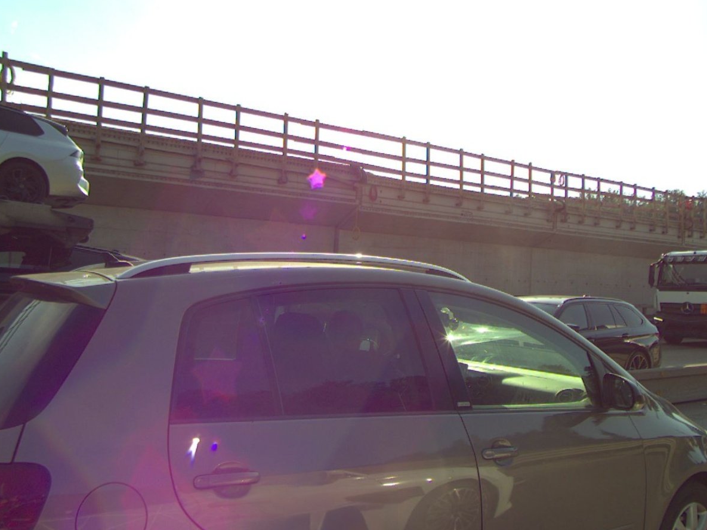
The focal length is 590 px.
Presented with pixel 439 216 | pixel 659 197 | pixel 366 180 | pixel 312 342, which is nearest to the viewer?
pixel 312 342

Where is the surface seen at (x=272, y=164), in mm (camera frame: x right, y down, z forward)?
(-2386, -2845, 17251)

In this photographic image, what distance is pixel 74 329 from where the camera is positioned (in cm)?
150

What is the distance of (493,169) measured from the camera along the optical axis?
23.3 m

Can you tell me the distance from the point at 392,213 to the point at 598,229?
11669 millimetres

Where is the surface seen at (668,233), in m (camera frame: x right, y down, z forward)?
(15.06, -1.40, 30.90)

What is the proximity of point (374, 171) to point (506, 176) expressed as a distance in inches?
248

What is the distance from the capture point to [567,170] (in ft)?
85.4

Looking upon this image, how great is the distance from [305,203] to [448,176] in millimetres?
5939

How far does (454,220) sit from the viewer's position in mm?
22083

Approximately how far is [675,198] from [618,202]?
5045mm

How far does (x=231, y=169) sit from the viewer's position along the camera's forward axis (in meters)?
16.2

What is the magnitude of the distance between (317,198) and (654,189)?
19.3 metres

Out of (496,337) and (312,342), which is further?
(496,337)

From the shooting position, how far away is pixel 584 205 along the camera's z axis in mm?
26774

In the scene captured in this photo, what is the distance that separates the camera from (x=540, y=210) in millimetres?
24902

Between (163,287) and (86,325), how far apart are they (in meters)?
0.24

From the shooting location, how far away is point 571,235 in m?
26.6

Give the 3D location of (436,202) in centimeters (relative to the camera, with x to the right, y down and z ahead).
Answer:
(283, -208, 2132)

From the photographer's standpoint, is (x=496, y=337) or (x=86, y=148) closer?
(x=496, y=337)

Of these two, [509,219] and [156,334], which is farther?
[509,219]

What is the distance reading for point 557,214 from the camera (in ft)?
83.8

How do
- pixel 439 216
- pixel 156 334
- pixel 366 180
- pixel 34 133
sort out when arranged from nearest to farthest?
pixel 156 334 → pixel 34 133 → pixel 366 180 → pixel 439 216
